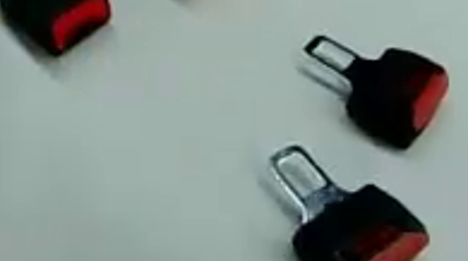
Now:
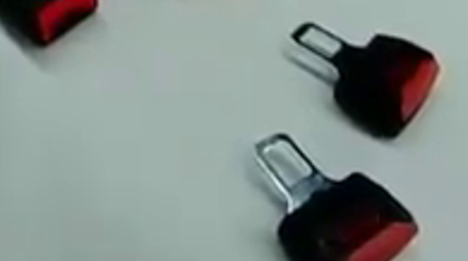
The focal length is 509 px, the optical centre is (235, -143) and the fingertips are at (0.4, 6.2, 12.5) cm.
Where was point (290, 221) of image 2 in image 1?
[305, 232]
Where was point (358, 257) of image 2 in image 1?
out of view
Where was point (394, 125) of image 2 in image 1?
[406, 137]
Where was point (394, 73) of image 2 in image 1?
[408, 88]
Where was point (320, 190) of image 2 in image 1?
[334, 201]
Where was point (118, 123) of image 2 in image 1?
[133, 133]
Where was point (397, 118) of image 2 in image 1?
[409, 130]
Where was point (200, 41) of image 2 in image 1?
[213, 52]
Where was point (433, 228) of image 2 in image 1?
[442, 238]
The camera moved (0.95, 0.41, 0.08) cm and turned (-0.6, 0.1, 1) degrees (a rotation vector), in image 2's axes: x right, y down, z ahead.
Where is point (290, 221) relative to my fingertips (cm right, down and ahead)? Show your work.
In image 1: (305, 232)
Lens distortion: too large to triangulate
Depth ≈ 18.2 cm
Right of the camera ≈ 2.4 cm
Down from the camera ≈ 16.2 cm
From the fingertips = (right, down, depth) - fingertips = (2.4, 16.2, 18.2) - (0.4, 6.2, 12.5) = (2.0, 10.0, 5.7) cm
Between the fingers? no
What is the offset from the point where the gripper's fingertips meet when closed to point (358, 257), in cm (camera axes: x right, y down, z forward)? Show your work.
In image 1: out of view, so can't triangulate
Depth ≈ 15.8 cm
Right of the camera ≈ 5.1 cm
Down from the camera ≈ 16.7 cm
From the fingertips = (right, down, depth) - fingertips = (5.1, 16.7, 15.8) - (0.4, 6.2, 12.5) = (4.7, 10.5, 3.3) cm
Between the fingers? no
